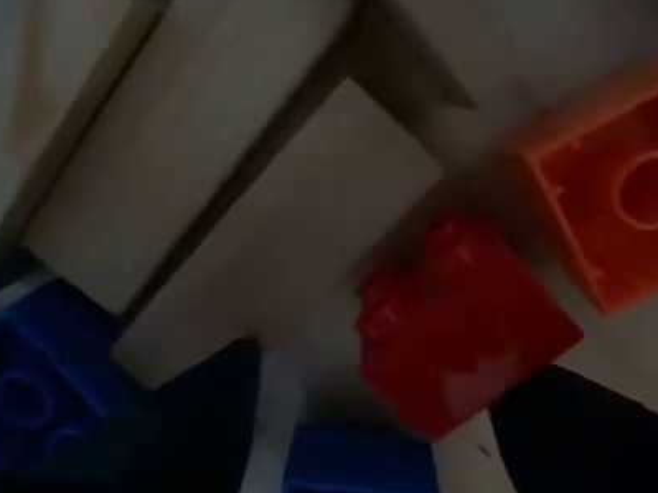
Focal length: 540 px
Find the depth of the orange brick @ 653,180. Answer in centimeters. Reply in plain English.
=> From the lens, the orange brick @ 653,180 is about 8.7 centimeters away.
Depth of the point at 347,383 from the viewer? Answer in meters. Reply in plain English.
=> The distance from the camera to the point at 347,383 is 0.124 meters.
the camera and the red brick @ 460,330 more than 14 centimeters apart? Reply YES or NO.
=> NO
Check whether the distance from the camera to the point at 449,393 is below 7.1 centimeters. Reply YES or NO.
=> NO
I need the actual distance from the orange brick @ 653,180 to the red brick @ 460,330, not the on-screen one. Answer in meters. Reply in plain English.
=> The distance separating the orange brick @ 653,180 and the red brick @ 460,330 is roughly 0.040 meters.
